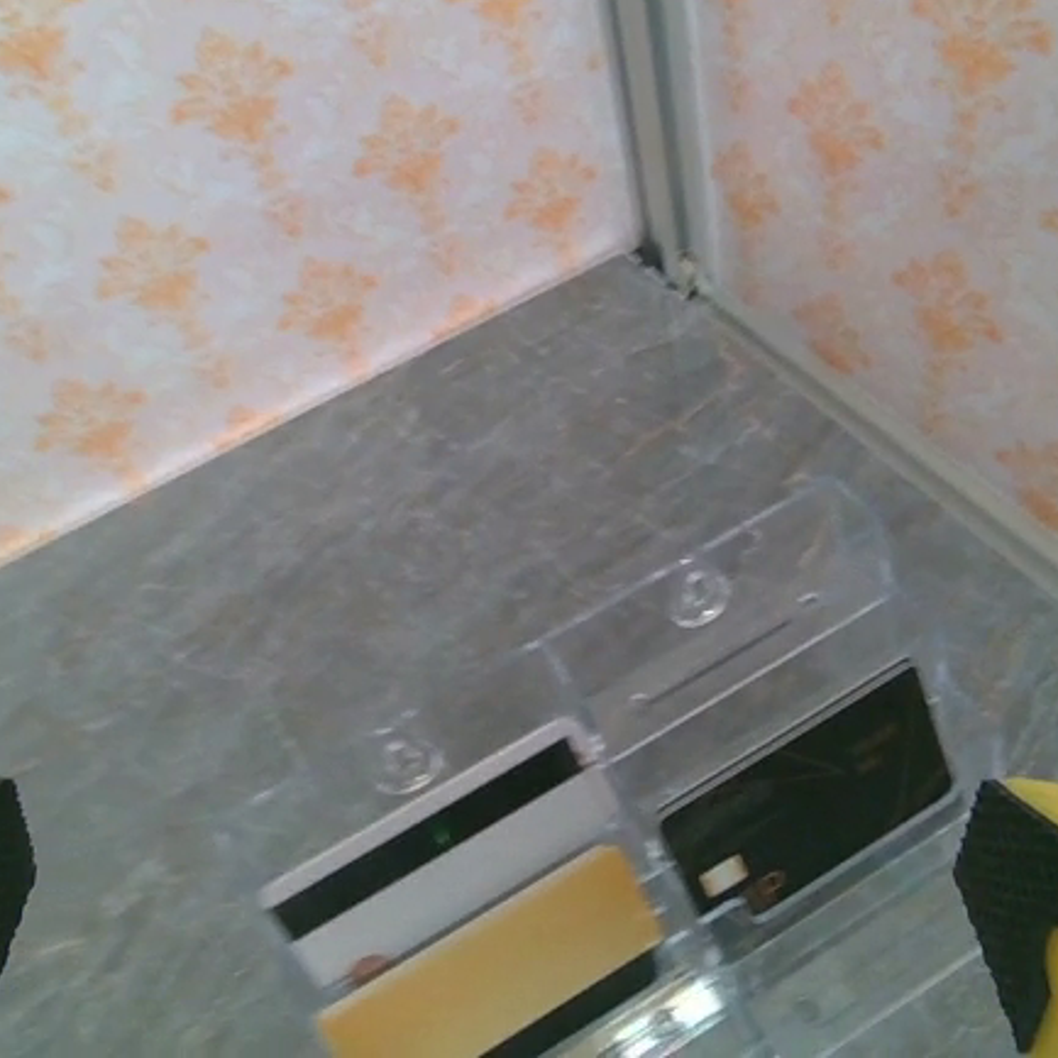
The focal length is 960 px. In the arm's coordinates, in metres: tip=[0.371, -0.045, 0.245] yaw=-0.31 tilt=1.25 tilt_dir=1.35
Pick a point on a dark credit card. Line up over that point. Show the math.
Dark credit card: pixel (797, 812)
Going straight down, the gripper lands: below the picture
Error right in the picture: about 0.038 m
Error up in the picture: about 0.076 m
Picture right, in the arm's axes = (cos(yaw), sin(yaw)) = (cos(-0.31), sin(-0.31)) = (0.952, -0.305)
Picture up, in the arm's axes = (-sin(yaw), cos(yaw)) = (0.305, 0.952)
Move = error right * picture right + error up * picture up = 0.038 * (0.952, -0.305) + 0.076 * (0.305, 0.952) = (0.059, 0.061) m
Goal = tip + move = (0.371, -0.045) + (0.059, 0.061) = (0.430, 0.016) m
Distance to move = sqrt(0.059^2 + 0.061^2) = 0.085 m
Lined up before the move (within 0.02 m)? 0.085 >= 0.02, so no
